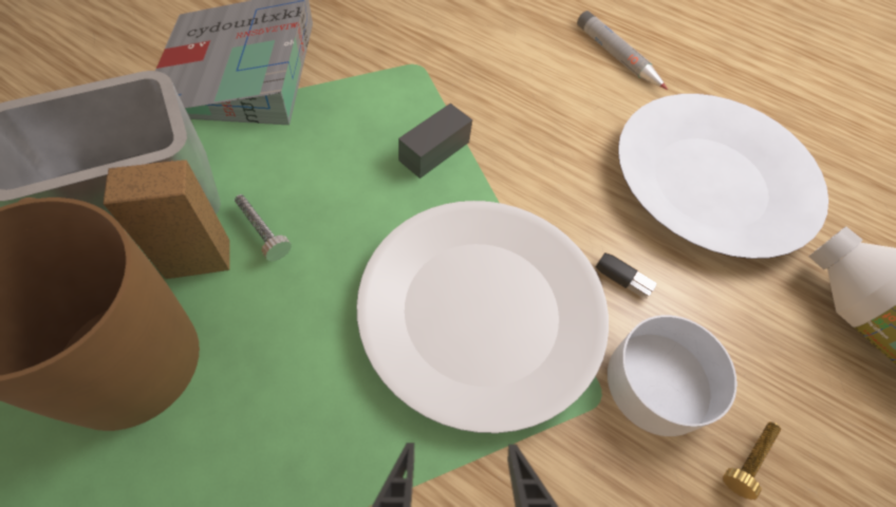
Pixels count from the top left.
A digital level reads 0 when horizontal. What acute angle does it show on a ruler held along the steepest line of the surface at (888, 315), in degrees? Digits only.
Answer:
69
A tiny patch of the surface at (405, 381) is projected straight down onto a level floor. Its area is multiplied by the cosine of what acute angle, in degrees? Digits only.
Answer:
24
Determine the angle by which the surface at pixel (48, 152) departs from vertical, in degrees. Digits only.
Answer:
0
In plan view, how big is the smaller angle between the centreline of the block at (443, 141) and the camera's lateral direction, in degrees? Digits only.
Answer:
45
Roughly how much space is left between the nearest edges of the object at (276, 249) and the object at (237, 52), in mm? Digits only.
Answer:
79
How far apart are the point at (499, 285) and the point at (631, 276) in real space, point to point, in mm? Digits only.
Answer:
92
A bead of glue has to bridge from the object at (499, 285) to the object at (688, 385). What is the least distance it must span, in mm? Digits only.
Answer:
7
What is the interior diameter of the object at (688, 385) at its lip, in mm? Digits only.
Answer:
66
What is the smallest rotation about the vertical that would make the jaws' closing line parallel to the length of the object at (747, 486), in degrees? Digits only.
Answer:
48
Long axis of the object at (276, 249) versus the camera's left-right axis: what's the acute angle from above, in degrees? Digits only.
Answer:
51
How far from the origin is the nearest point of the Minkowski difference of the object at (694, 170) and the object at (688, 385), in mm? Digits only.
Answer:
68
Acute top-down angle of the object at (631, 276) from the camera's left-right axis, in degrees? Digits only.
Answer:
37
